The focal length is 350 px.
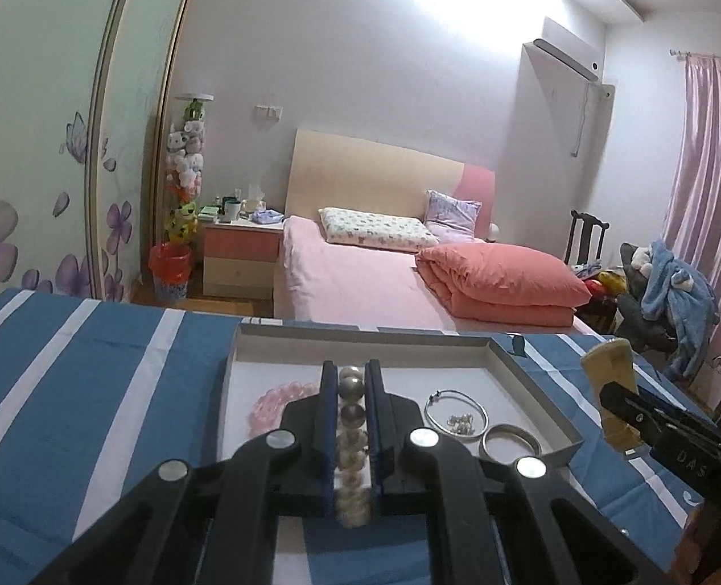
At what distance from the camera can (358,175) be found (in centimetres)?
214.6

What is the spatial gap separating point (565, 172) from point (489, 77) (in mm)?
1122

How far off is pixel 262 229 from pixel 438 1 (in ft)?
6.668

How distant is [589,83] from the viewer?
2.279 metres

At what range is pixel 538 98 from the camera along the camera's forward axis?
225.3cm

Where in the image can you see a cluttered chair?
(666, 291)

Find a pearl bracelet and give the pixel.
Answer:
(353, 433)

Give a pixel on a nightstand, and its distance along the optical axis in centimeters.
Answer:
[239,251], 187.7 centimeters

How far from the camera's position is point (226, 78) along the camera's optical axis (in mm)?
1743

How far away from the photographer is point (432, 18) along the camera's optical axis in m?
1.843

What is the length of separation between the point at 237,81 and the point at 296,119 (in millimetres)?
465

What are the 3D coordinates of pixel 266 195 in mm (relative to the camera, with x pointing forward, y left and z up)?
(2114, 596, 619)

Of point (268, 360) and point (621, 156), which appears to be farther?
point (621, 156)

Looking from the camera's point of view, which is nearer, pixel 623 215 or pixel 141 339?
pixel 141 339

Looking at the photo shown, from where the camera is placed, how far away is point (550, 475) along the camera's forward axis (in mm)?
62

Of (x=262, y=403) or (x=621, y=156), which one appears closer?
(x=262, y=403)

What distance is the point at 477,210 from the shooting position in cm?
238.1

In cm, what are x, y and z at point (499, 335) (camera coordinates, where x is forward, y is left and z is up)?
(53.8, -22.8, -7.1)

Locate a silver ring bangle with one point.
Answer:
(509, 442)

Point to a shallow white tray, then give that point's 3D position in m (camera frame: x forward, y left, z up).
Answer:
(487, 380), at (0.408, -0.159, -0.109)

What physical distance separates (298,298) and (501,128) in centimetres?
209.0

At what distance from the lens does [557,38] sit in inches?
75.00

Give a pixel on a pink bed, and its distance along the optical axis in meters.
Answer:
(353, 285), 1.403 meters
